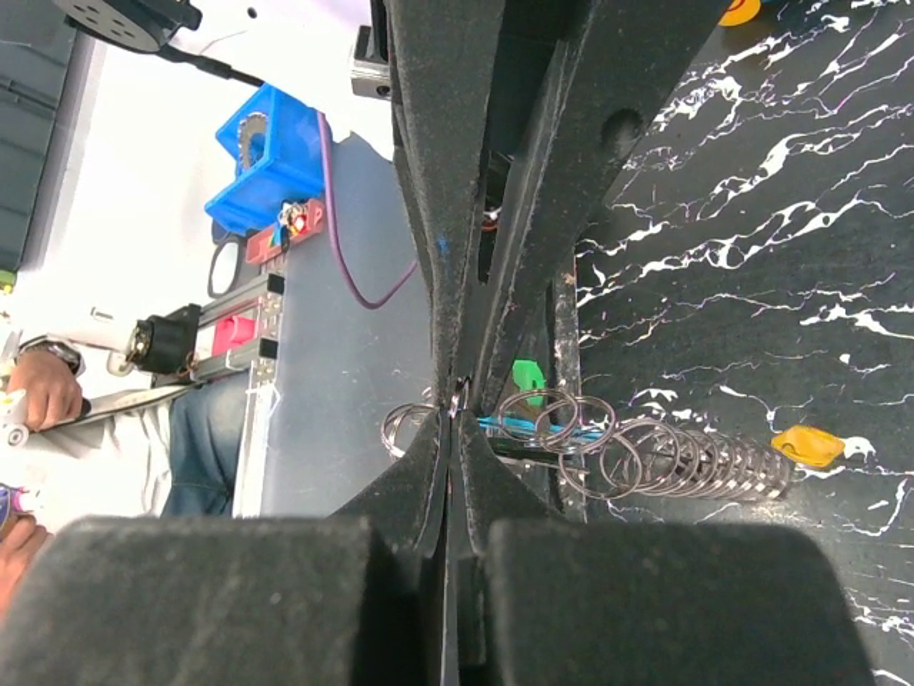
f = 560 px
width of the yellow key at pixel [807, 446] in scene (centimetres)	2.3
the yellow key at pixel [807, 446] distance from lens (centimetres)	35.9
